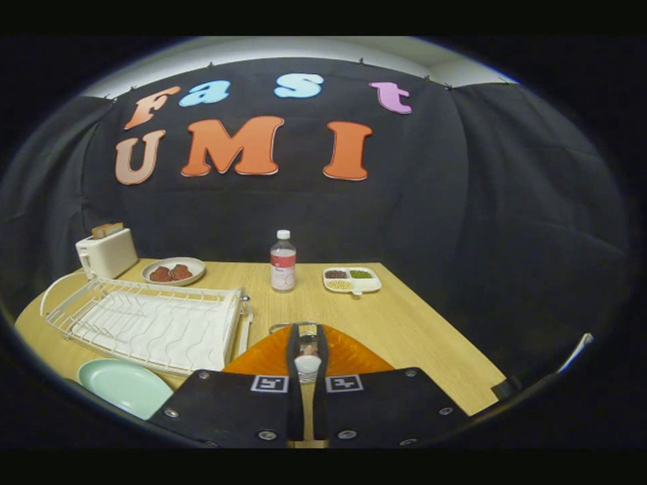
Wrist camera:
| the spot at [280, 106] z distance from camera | 0.607 meters |
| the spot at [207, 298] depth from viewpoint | 0.437 meters |
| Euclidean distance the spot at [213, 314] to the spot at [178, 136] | 0.708 meters |
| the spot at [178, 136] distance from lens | 0.579 meters |
